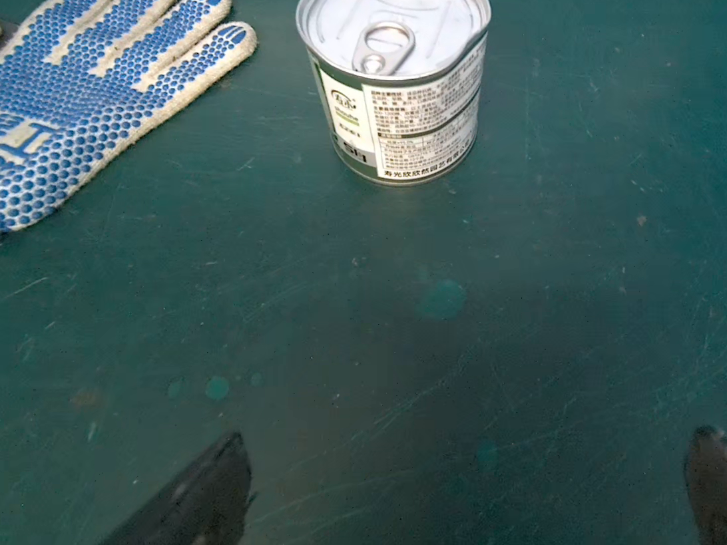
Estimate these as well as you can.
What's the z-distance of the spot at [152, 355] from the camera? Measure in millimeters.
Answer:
Around 194 mm.
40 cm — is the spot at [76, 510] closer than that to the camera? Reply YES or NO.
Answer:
YES.
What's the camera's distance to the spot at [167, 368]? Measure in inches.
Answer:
Around 7.5 in.
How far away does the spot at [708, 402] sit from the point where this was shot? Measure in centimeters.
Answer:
Around 15.5 cm.
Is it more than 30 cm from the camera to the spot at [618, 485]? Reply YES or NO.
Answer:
NO.
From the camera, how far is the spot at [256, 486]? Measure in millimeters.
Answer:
Around 170 mm.
